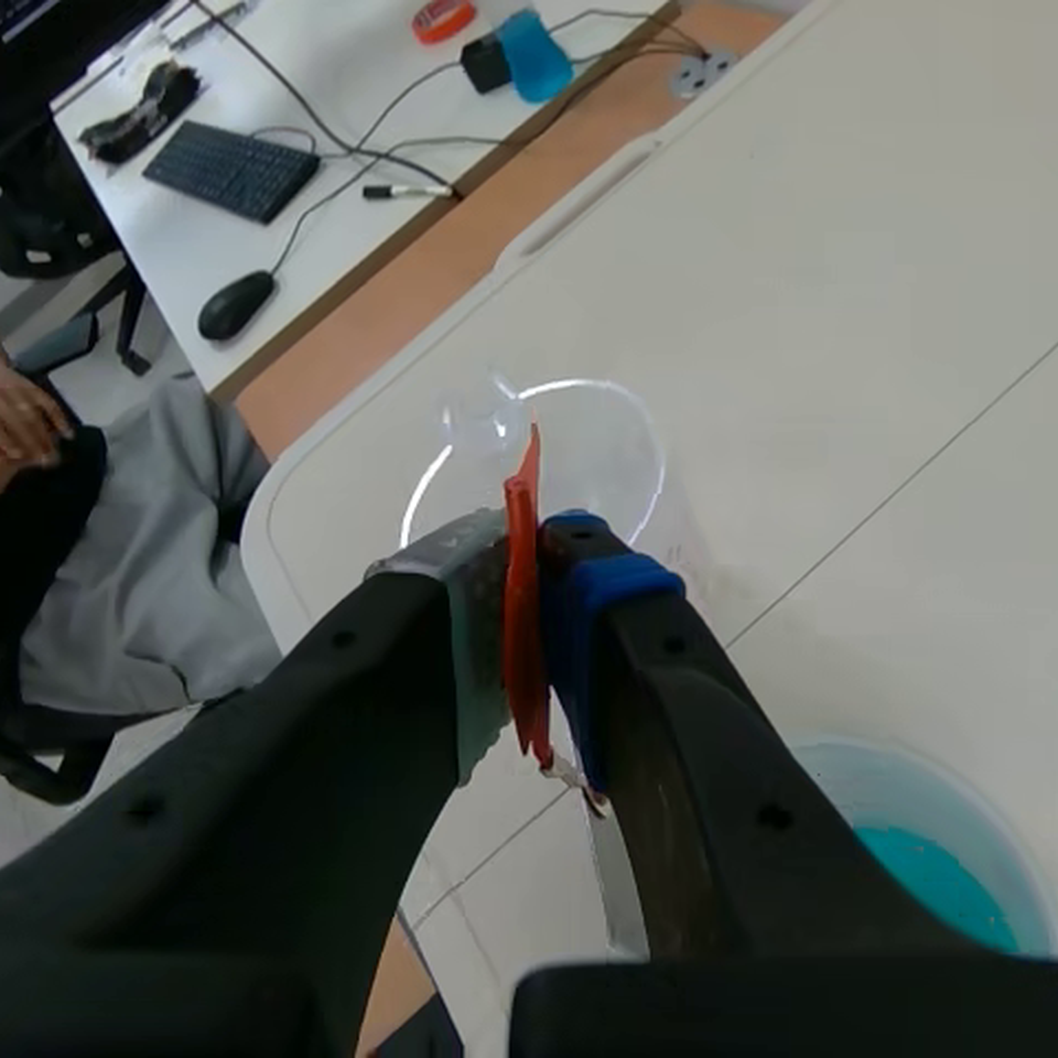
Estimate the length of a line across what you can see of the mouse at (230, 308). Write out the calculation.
Real size ≈ 10.4 cm
Endpoints: (203, 336), (267, 272)
Size in the image = √((267 - 203)² + (336 - 272)²) = 91 px
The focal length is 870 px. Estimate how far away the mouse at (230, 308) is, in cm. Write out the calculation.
Depth = focal length · real size / size in the image = 870 · 10.4 / 91 = 99.4 cm
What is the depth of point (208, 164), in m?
1.22
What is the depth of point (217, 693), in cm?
99.2
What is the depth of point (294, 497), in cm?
45.2
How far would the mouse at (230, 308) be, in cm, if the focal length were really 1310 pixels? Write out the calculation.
Depth = focal length · real size / size in the image = 1310 · 10.4 / 91 = 149.7 cm
